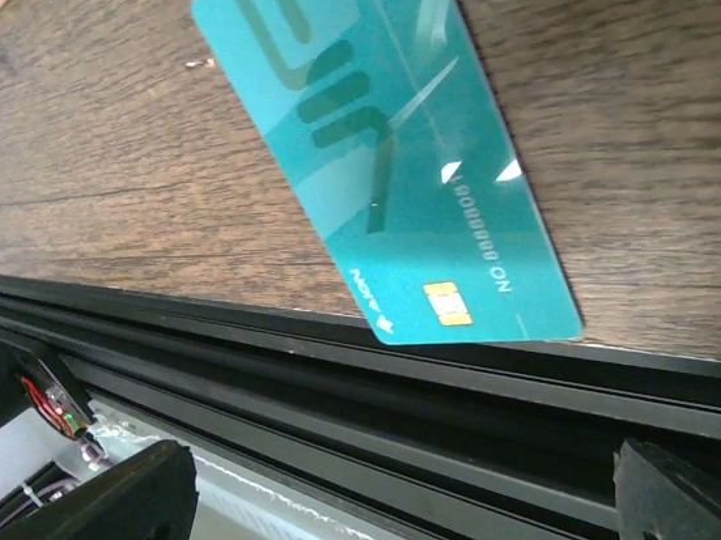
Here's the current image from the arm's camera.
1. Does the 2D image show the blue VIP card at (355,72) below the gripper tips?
No.
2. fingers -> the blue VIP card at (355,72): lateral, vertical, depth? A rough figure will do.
0 in left, 3 in up, 1 in forward.
